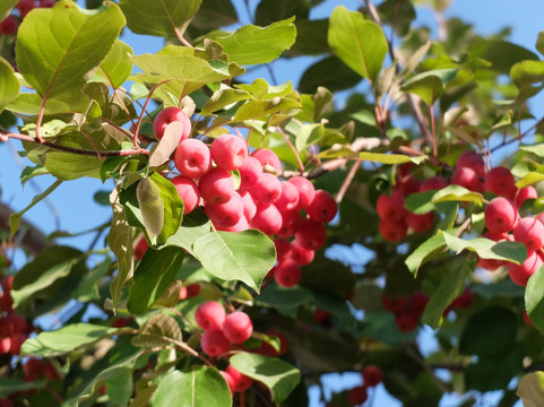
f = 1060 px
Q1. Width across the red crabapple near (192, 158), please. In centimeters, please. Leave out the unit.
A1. 1.7

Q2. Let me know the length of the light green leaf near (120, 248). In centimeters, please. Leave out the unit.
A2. 5.3

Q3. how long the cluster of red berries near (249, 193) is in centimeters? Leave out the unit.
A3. 9.8

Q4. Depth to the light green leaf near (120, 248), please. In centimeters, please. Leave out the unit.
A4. 48.1

